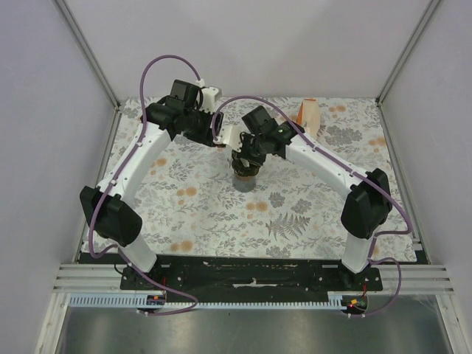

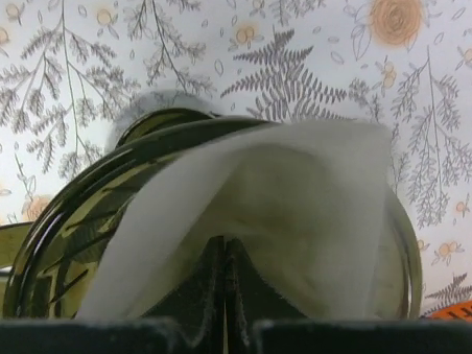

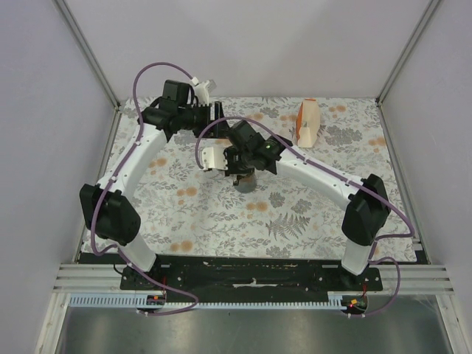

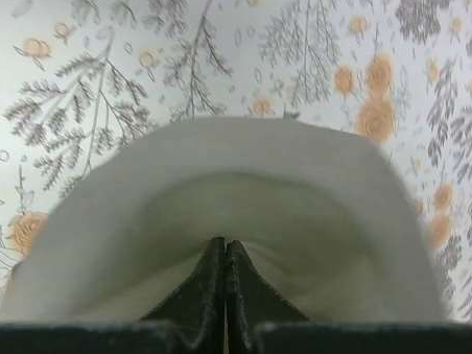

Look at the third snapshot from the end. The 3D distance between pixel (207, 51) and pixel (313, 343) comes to twenty-eight centimetres.
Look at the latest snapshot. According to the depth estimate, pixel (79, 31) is twenty-six centimetres from the camera.
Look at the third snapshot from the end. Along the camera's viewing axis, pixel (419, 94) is thirty-four centimetres out.
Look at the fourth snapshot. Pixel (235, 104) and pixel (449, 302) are forty centimetres apart.
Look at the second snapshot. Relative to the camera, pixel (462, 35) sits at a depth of thirty-four centimetres.
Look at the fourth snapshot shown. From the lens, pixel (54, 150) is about twenty-seven centimetres away.
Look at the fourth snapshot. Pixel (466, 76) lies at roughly forty-two centimetres from the camera.
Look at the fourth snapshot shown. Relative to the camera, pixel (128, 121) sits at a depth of twenty-eight centimetres.
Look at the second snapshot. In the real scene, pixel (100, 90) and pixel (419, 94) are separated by twenty-five centimetres, point to point.
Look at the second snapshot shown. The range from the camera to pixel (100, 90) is twenty-eight centimetres.
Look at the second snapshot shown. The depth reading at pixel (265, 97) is thirty-one centimetres.
